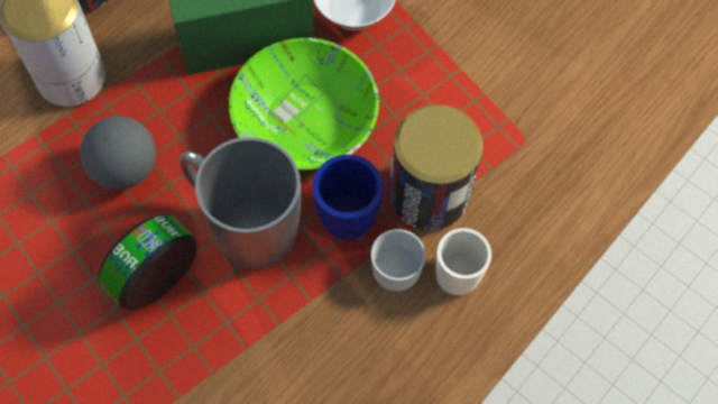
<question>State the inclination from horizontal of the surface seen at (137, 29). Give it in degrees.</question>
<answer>0</answer>
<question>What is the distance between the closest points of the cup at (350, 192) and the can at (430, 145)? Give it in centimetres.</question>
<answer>1</answer>
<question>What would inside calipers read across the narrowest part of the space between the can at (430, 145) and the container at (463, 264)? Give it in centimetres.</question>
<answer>2</answer>
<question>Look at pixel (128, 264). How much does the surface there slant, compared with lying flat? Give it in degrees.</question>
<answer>24</answer>
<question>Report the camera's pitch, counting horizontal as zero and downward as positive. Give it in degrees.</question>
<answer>66</answer>
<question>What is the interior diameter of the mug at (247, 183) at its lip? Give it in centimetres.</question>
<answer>8</answer>
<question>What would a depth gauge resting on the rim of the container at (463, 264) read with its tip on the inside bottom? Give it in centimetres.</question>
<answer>5</answer>
